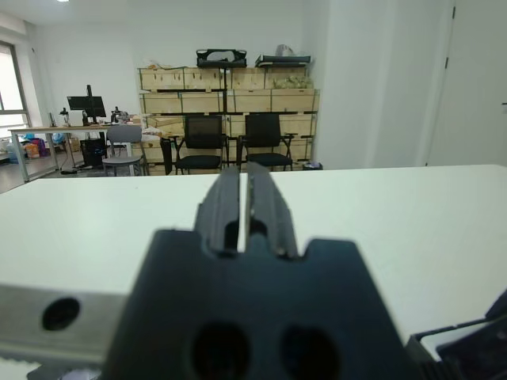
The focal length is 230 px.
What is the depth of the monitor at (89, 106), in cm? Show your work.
True size: about 43.1 cm
Edges: (70, 106), (103, 106)
Size in the image = 103 - 70 = 33 px
Depth = focal length * true size / size in the image = 230 * 43.1 / 33 = 300.4 cm
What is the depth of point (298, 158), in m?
3.142
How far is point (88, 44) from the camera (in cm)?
372.1
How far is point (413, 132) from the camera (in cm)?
238.3
